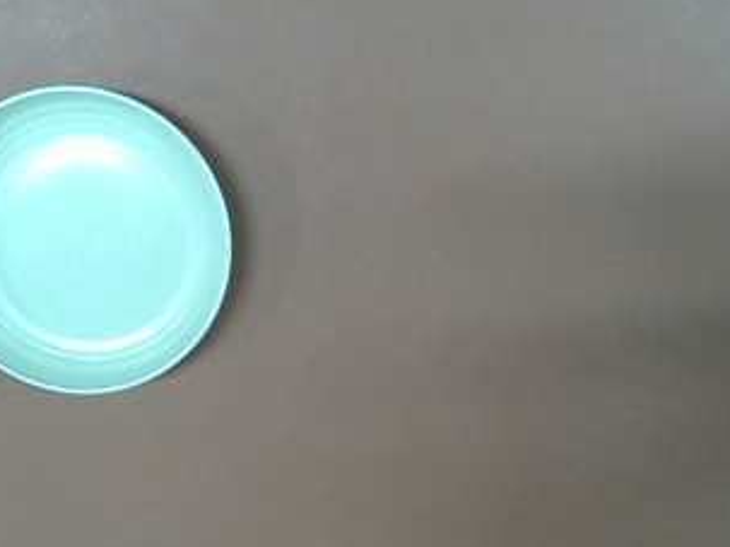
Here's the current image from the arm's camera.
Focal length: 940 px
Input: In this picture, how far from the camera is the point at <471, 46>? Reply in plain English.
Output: The distance from the camera to the point at <471, 46> is 23.4 inches.
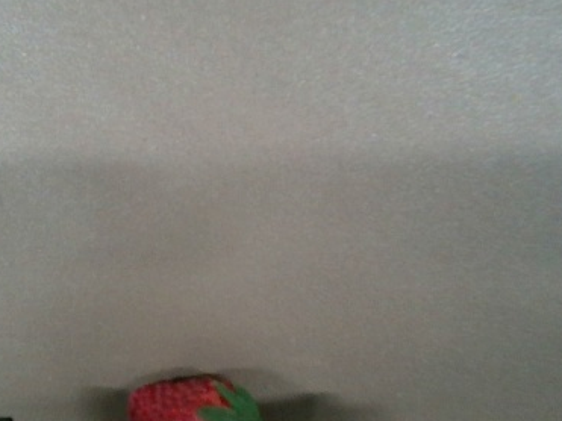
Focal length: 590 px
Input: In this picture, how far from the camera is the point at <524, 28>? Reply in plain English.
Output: The distance from the camera to the point at <524, 28> is 6.0 inches.
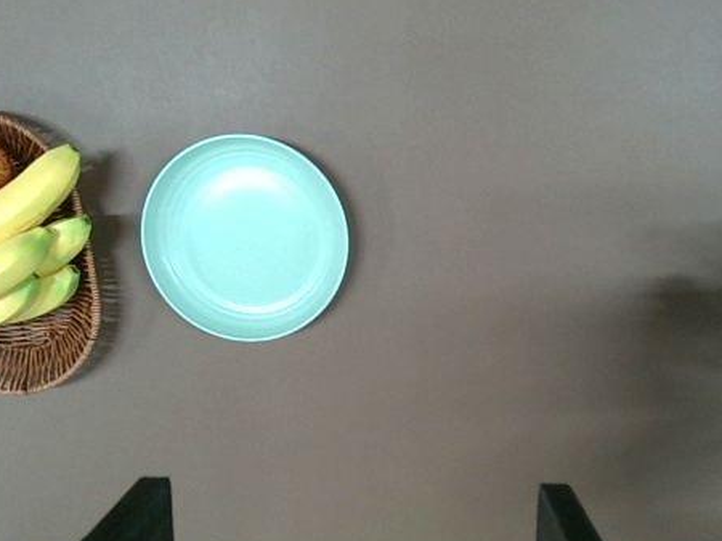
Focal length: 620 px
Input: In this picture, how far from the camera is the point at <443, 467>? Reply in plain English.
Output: The distance from the camera to the point at <443, 467> is 25.9 inches.
